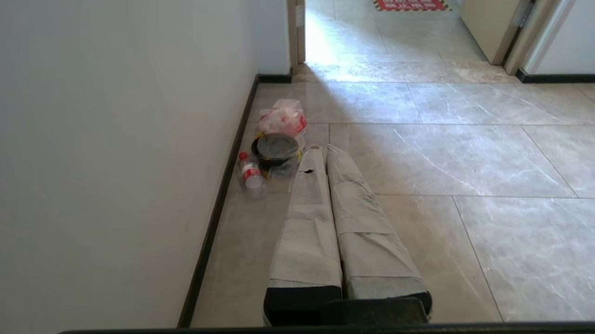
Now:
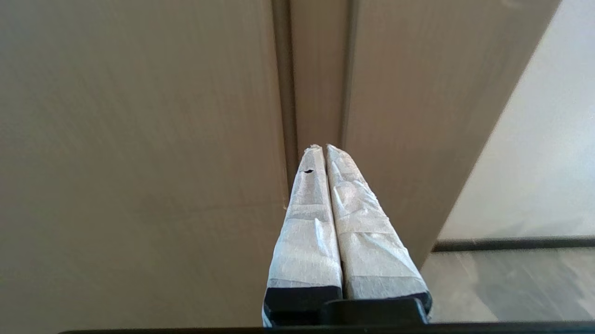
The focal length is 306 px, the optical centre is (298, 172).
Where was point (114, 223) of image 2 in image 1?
out of view
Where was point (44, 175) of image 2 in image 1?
out of view
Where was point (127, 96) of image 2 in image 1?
out of view
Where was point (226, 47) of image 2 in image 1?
out of view
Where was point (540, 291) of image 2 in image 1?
[414, 233]
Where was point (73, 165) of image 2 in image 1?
out of view
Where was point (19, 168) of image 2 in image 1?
out of view
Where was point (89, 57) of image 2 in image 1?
out of view
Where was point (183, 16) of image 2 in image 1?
out of view
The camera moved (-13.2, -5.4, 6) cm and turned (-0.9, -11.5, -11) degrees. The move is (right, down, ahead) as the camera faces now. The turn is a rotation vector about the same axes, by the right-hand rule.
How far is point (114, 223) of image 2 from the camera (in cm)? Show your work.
In image 1: out of view, so can't triangulate
Depth by eye ≈ 40.1 cm
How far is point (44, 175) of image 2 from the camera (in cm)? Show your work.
In image 1: out of view, so can't triangulate
Depth by eye ≈ 33.5 cm
